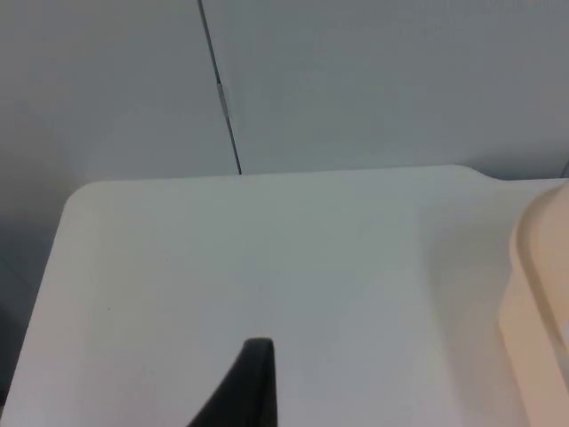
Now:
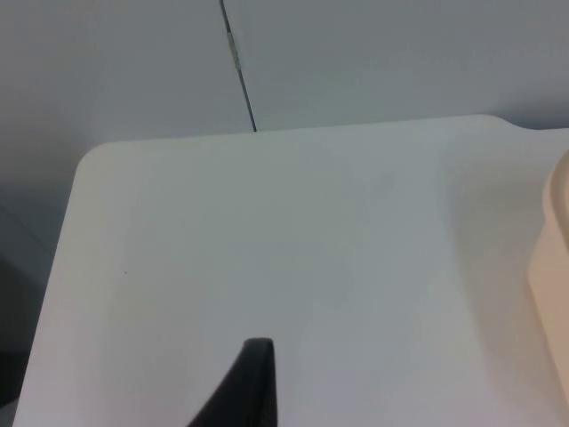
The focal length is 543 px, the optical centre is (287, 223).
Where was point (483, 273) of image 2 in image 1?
[456, 315]
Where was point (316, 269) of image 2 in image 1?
[297, 309]
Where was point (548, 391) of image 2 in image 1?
out of view
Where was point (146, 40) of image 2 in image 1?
[140, 88]
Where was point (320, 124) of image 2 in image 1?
[303, 169]
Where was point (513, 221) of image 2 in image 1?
[484, 266]
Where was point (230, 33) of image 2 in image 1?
[220, 84]
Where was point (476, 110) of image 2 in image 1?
[450, 161]
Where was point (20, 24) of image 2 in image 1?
[20, 69]
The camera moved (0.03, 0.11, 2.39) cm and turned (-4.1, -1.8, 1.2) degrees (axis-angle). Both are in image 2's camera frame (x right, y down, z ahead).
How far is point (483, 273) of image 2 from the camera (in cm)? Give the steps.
Match in image 1: (456, 315)
Lens distortion: small
Corrected for the turn = (456, 315) rotated by (4.1, 1.8, -1.2) degrees = (475, 272)
Disparity in x = 475 - 483 = -8 px, too small to triangulate
Estimated depth ≈ 53.3 cm
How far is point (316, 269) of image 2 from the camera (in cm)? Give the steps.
Match in image 1: (297, 309)
Lens distortion: small
Corrected for the turn = (297, 309) rotated by (4.1, 1.8, -1.2) degrees = (315, 269)
Disparity in x = 315 - 316 = -1 px, too small to triangulate
Estimated depth ≈ 55.5 cm
